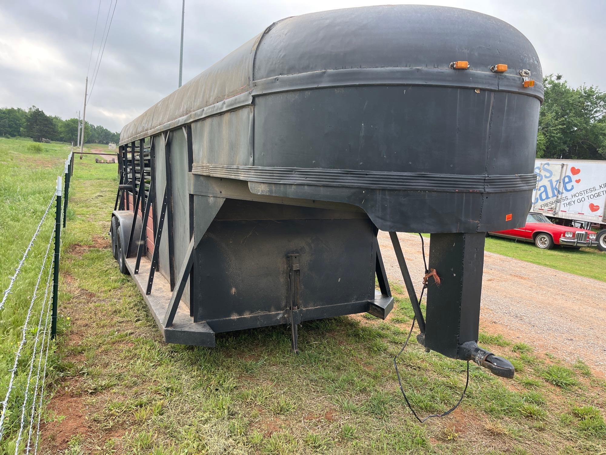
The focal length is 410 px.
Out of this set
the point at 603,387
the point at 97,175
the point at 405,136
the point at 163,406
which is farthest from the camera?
the point at 97,175

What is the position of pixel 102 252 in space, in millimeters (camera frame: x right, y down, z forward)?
(-4203, 524, 8641)

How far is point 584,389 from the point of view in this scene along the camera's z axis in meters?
4.17

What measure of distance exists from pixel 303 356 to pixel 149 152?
3553 mm

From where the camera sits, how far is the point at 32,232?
8.05 m

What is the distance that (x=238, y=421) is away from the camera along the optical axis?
127 inches

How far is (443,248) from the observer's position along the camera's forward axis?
249 cm

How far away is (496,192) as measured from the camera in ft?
7.87

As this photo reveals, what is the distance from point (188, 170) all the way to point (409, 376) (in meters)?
2.96

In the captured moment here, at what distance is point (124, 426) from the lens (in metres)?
3.18

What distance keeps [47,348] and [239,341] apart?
6.25 feet

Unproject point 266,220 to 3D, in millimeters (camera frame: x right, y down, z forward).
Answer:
(-364, -66, 4145)

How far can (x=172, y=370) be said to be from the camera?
397 centimetres

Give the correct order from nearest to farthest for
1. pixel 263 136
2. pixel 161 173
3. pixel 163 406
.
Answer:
pixel 263 136 → pixel 163 406 → pixel 161 173

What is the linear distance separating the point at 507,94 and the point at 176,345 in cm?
392

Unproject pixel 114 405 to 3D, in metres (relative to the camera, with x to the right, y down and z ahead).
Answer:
(-1.55, 1.46, 3.39)

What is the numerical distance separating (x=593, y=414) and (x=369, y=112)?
342 centimetres

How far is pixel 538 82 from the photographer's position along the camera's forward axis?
2533 mm

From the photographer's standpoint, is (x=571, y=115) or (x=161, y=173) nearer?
(x=161, y=173)

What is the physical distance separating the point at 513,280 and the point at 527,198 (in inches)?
278

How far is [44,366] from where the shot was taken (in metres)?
3.77

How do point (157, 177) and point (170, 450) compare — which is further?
point (157, 177)

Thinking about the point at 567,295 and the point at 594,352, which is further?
the point at 567,295
